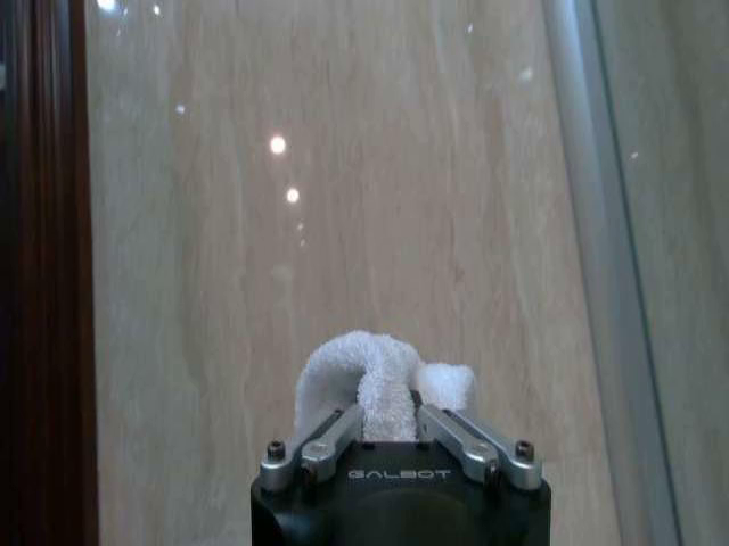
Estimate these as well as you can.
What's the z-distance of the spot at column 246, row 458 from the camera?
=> 32.3 centimeters
